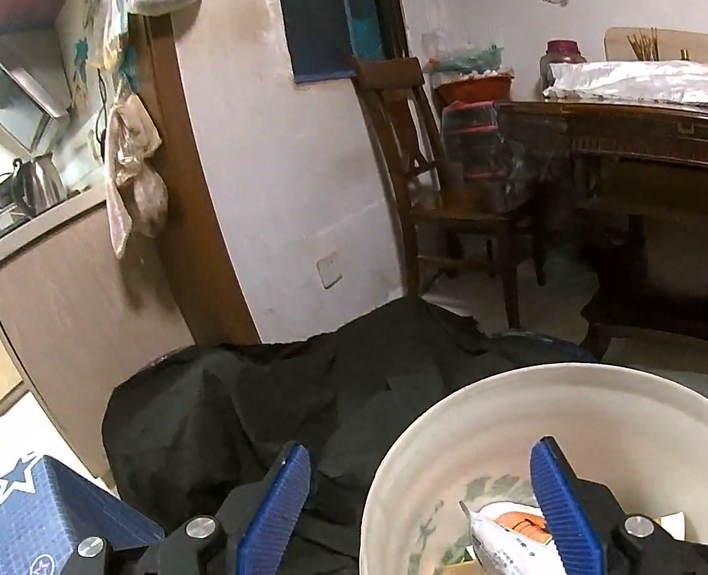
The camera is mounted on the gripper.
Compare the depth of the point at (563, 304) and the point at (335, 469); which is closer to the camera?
That would be the point at (335, 469).
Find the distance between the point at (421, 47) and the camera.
The point at (421, 47) sits about 60.4 in away.
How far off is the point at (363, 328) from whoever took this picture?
I'd say 45.7 in.
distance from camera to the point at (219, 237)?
Around 36.9 in.
